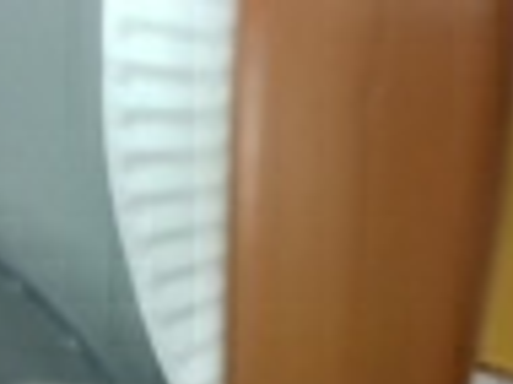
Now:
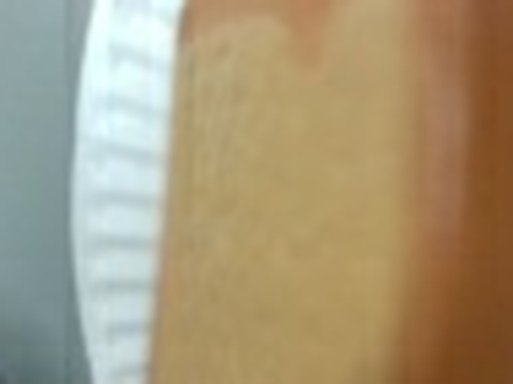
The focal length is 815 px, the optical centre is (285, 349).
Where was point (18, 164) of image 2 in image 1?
[57, 107]
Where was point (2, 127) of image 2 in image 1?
[40, 73]
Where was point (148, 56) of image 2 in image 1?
out of view
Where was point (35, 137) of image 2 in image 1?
[70, 79]
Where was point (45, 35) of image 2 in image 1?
out of view
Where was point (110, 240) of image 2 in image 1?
[141, 156]
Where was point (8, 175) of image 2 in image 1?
[48, 119]
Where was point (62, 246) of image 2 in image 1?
[101, 179]
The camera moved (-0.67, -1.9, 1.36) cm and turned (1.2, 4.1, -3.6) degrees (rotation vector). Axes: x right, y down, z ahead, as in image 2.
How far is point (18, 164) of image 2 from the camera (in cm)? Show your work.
In image 1: (57, 107)
Lens distortion: small
With the camera's turn undone = (57, 107) rotated by (-1.2, -4.1, 3.6) degrees = (10, 104)
Shift in y = 104 − 164 = -60 px
Pixels from centre = 104 − 349 = -245 px
Depth = (focal length × move down − pixels from centre × move ahead) ÷ shift = (815 × (-1.9) − (-245) × 1.36) ÷ (-60) = (-1548.5 − (-333.2)) ÷ (-60) = -1215.3 ÷ (-60) = 20.3 cm
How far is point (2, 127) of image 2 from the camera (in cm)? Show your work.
In image 1: (40, 73)
Lens distortion: small
With the camera's turn undone = (40, 73) rotated by (-1.2, -4.1, 3.6) degrees = (-5, 69)
Shift in y = 69 − 127 = -58 px
Pixels from centre = 69 − 349 = -280 px
Depth = (focal length × move down − pixels from centre × move ahead) ÷ shift = (815 × (-1.9) − (-280) × 1.36) ÷ (-58) = (-1548.5 − (-380.8)) ÷ (-58) = -1167.7 ÷ (-58) = 20.1 cm
